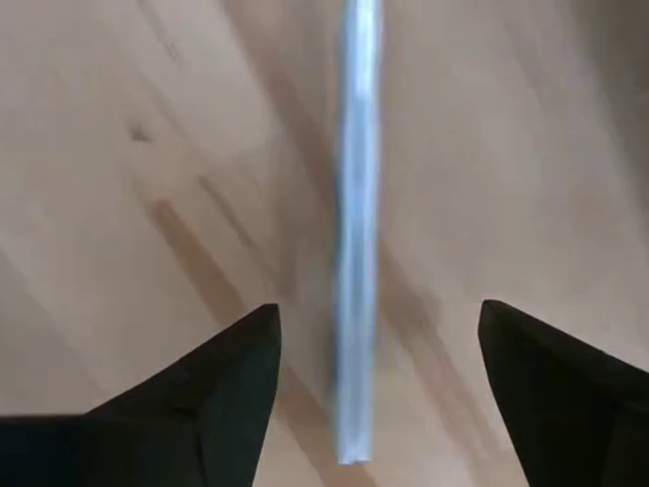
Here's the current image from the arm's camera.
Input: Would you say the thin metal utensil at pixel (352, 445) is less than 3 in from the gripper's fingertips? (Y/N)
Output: Y
